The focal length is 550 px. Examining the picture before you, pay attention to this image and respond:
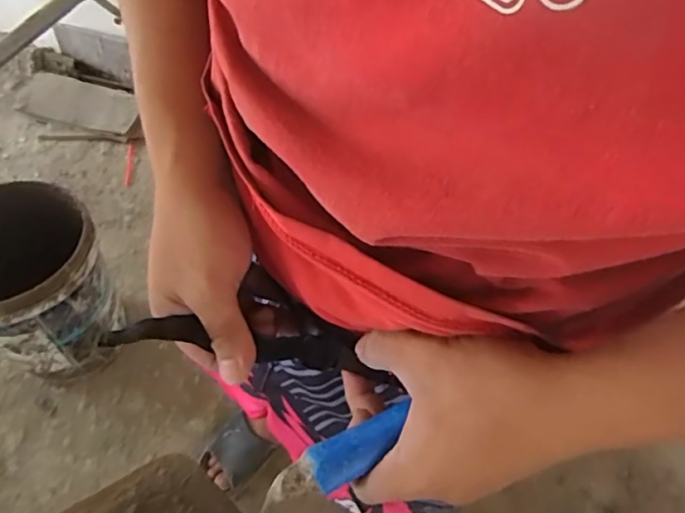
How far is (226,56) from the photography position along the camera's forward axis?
11.01 inches

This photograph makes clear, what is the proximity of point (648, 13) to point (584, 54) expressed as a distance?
0.065 ft

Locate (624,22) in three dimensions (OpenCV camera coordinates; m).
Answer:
(0.075, -0.063, 0.151)

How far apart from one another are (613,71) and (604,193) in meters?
0.040

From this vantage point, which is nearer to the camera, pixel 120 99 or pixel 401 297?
pixel 401 297

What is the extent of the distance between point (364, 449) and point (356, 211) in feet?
0.455

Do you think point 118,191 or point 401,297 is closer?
point 401,297

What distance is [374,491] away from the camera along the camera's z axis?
0.300 meters

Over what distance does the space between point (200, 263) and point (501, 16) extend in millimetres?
203

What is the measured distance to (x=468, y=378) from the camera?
0.272 m

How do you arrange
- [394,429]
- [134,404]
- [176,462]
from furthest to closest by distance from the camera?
[134,404]
[176,462]
[394,429]

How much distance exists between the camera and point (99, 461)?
1.137m

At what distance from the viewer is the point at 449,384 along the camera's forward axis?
0.275 metres

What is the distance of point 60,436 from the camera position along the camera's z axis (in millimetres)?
1155

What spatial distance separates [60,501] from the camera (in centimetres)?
109.9

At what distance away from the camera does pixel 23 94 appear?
183.4 cm

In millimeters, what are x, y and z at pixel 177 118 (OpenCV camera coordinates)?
(-96, -80, 315)

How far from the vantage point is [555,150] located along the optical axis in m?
0.192

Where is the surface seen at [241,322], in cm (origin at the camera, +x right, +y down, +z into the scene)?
(-6.1, 4.0, 32.8)

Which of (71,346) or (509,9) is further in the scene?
(71,346)

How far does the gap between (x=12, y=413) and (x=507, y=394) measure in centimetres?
122.2

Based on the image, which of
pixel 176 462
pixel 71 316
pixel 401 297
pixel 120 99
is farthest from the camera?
pixel 120 99

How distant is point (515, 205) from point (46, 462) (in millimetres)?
1222
